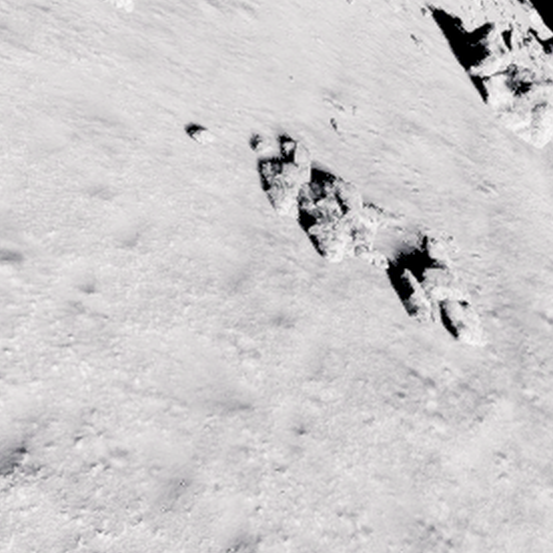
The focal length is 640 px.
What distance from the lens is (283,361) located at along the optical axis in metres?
11.9

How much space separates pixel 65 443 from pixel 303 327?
5.43 m

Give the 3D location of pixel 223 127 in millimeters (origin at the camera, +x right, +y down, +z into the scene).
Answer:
(-1290, -3663, 15045)

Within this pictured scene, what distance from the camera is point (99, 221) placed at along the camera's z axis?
1099 cm

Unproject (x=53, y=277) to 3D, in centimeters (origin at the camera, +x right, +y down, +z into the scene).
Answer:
(-340, -6, 981)

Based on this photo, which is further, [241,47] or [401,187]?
[401,187]

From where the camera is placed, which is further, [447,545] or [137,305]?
[447,545]

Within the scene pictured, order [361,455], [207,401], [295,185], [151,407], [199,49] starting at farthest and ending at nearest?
1. [199,49]
2. [295,185]
3. [361,455]
4. [207,401]
5. [151,407]

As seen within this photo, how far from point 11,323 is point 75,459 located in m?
2.02

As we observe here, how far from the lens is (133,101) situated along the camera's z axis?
13.4 m

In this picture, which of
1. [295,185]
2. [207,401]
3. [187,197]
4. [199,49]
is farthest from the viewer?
[199,49]

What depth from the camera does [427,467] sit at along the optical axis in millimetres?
12808

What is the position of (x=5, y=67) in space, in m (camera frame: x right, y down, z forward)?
(-5.16, -3.98, 11.45)

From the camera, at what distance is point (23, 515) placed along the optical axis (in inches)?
307

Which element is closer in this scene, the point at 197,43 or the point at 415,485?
the point at 415,485

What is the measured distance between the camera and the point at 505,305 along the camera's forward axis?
19.0 metres

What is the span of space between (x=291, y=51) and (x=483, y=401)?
11.5 meters

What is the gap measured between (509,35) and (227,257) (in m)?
26.5

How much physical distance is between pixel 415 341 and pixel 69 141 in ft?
28.4

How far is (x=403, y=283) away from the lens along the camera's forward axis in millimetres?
15639

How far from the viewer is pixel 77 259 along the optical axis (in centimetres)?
1026

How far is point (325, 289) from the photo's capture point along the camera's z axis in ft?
45.8

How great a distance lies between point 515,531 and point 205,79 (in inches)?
463
